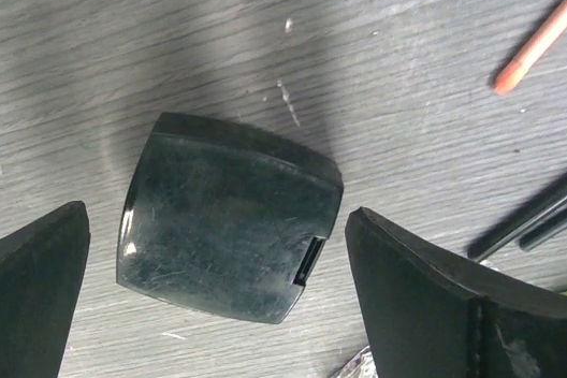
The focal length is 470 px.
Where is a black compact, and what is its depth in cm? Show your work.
Position in the image: (235, 192)
Edges: (129, 188), (320, 249)
Size in pixels = sqrt((320 - 129)**2 + (249 - 188)**2) = 201 px
Actual size ~ 6.2 cm
Depth = focal length * actual size / size in pixels = 470 * 6.2 / 201 = 14.5 cm
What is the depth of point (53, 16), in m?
0.14
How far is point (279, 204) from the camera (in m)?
0.14
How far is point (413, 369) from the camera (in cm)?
9.8
